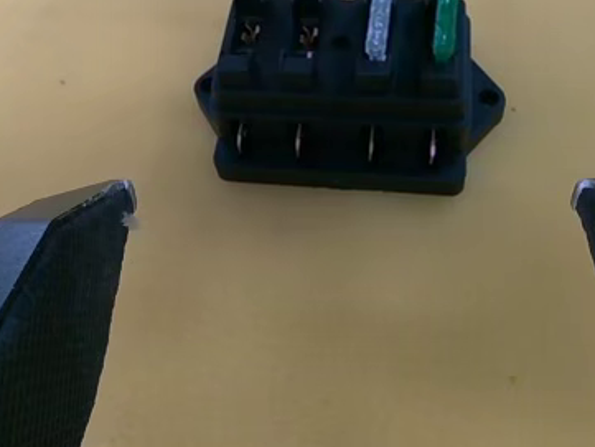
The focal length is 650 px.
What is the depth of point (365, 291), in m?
0.151
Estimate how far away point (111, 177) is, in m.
0.172
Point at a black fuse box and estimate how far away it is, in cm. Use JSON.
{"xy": [328, 93], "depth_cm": 14.3}
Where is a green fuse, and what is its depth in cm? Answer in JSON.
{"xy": [445, 32], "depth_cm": 13.8}
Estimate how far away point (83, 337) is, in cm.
7.9
